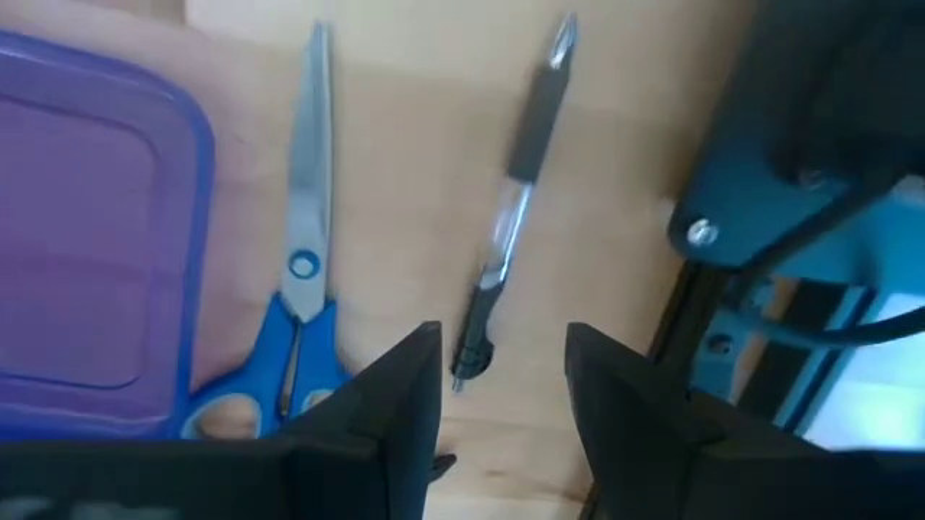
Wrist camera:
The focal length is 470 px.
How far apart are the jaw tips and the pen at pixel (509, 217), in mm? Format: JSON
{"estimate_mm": 68}
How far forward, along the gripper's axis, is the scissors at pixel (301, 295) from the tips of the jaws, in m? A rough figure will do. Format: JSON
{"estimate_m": 0.06}
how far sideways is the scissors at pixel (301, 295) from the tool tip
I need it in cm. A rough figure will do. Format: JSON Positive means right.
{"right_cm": -7}
